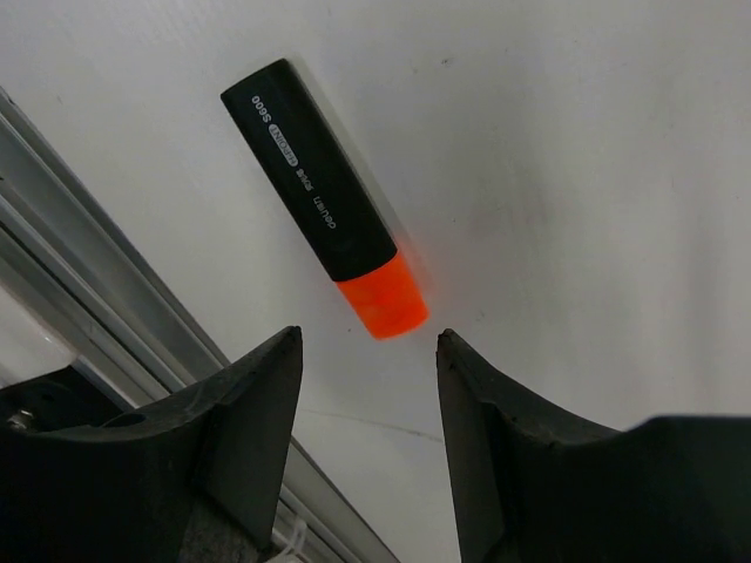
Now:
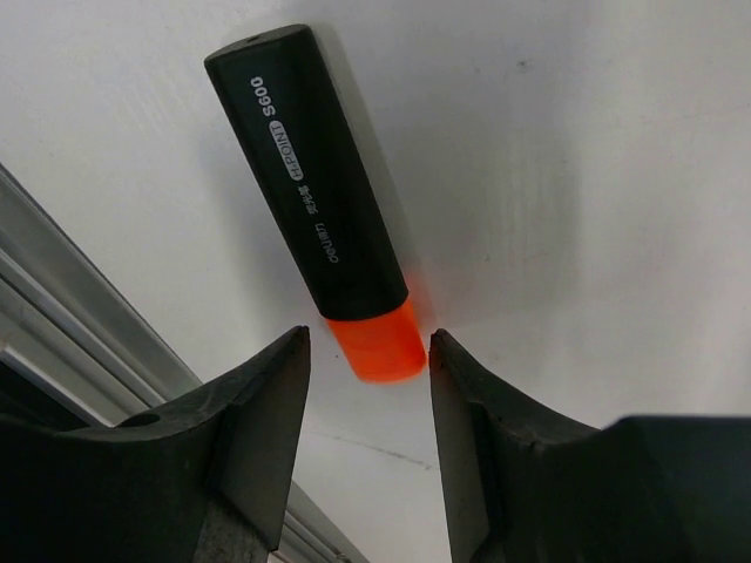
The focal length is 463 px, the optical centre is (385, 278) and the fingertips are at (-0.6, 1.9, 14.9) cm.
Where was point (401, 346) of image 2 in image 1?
[401, 297]
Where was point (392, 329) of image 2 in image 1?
[390, 281]
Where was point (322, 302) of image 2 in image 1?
[329, 266]
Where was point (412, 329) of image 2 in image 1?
[406, 282]
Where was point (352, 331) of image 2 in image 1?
[358, 288]
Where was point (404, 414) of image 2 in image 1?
[420, 380]
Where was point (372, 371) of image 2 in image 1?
[383, 325]
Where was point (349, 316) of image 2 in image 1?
[353, 274]
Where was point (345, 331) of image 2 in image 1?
[352, 289]
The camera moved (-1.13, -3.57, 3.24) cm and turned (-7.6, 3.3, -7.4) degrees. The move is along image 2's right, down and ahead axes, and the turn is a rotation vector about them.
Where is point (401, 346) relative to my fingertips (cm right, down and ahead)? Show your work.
Same point in image 1: (401, 297)
Lens distortion: small
Corrected for the turn = (401, 297) rotated by (7.6, -3.3, 7.4) degrees = (376, 236)
Shift in y = 236 − 346 = -110 px
Pixels from centre = 236 − 278 = -42 px
Depth = (focal length × move down − pixels from centre × move ahead) ÷ shift = (463 × (-3.57) − (-42) × 3.24) ÷ (-110) = (-1652.91 − (-136.08)) ÷ (-110) = -1516.83 ÷ (-110) = 13.8 cm
Right of the camera = (x − centre x) × depth ÷ focal length = (401 − 385) × 13.8 ÷ 463 = 0.5 cm
Down from the camera = (y − centre y) × depth ÷ focal length = (346 − 278) × 13.8 ÷ 463 = 2.0 cm
From the fingertips = (right, down, depth) − fingertips = (0.5, 2.0, 13.8) − (-0.6, 1.9, 14.9) = (1.1, 0.1, -1.1) cm
Between the fingers? yes
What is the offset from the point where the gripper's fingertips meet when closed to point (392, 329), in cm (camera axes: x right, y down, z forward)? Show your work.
Same point in image 1: (390, 281)
Lens distortion: small
Corrected for the turn = (390, 281) rotated by (7.6, -3.3, 7.4) degrees = (367, 218)
Shift in y = 218 − 329 = -111 px
Pixels from centre = 218 − 278 = -60 px
Depth = (focal length × move down − pixels from centre × move ahead) ÷ shift = (463 × (-3.57) − (-60) × 3.24) ÷ (-111) = (-1652.91 − (-194.4)) ÷ (-111) = -1458.51 ÷ (-111) = 13.1 cm
Right of the camera = (x − centre x) × depth ÷ focal length = (392 − 385) × 13.1 ÷ 463 = 0.2 cm
Down from the camera = (y − centre y) × depth ÷ focal length = (329 − 278) × 13.1 ÷ 463 = 1.4 cm
From the fingertips = (right, down, depth) − fingertips = (0.2, 1.4, 13.1) − (-0.6, 1.9, 14.9) = (0.8, -0.5, -1.8) cm
Between the fingers? maybe
